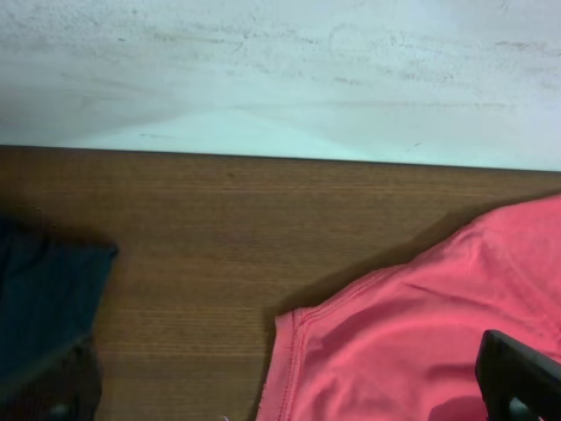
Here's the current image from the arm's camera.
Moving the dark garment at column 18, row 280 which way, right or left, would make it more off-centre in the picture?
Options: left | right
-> left
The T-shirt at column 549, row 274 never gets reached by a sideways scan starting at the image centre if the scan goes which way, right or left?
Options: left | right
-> left
